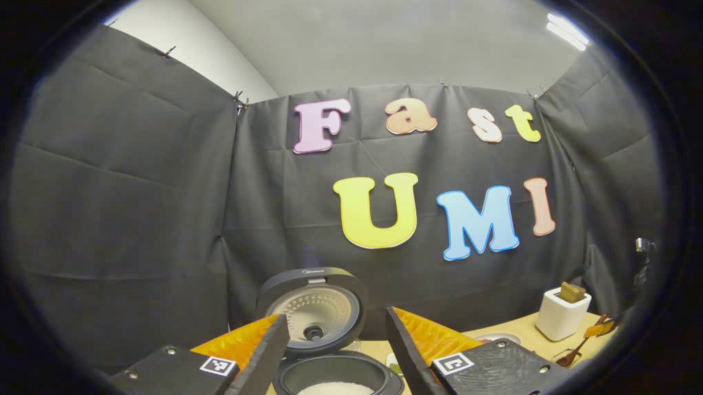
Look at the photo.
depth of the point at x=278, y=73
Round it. Its depth is about 2.88 m.
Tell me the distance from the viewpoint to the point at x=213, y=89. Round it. Close to 0.92 m.
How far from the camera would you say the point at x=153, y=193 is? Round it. About 0.56 m from the camera.
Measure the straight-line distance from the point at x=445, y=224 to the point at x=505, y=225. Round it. It comes to 0.31 m.
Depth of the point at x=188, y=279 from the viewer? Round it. 0.63 m or so.
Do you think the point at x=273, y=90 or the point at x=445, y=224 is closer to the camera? The closer one is the point at x=445, y=224.
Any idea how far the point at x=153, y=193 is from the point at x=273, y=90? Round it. Somewhere around 3.50 m.
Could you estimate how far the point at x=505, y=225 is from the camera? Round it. It's about 0.81 m away.
